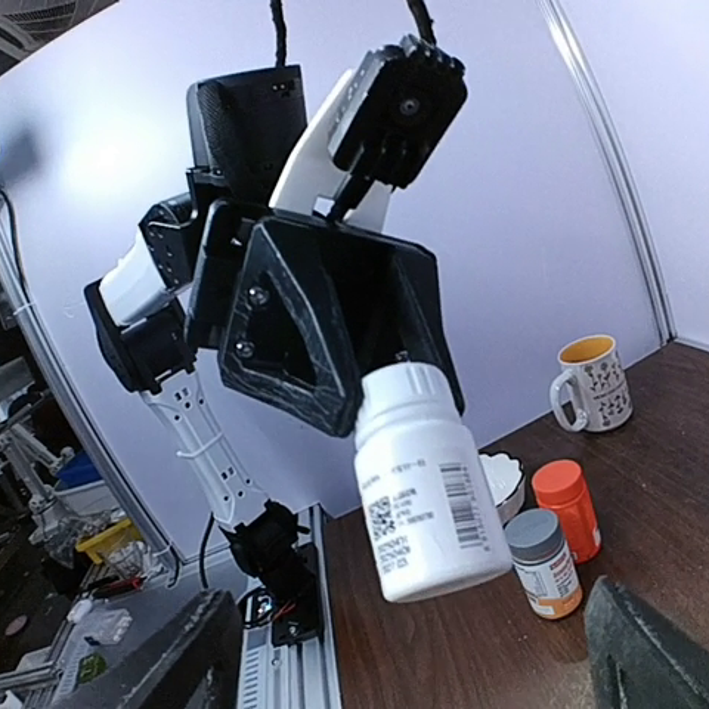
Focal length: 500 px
Suppose you skip the bottle at (x=435, y=528) except when it is nearer the camera than the white mug. Do you skip the bottle at (x=435, y=528)?
no

For a viewer looking at a mirror reflection of this photo, which item sits on the right-hand side, the white mug or the bottle at (x=435, y=528)?
the bottle

From the camera's viewpoint, would 'go right of the bottle at (x=435, y=528)' be a good hint for finding the white mug?
yes

A tally swapped the sizes of the two items. Which item, the white mug or the bottle at (x=435, y=528), did it record as the small one?
the white mug

From a fixed spot the same distance from both, which of the bottle at (x=435, y=528) or the white mug would need more zoom to fill the frame?
the bottle

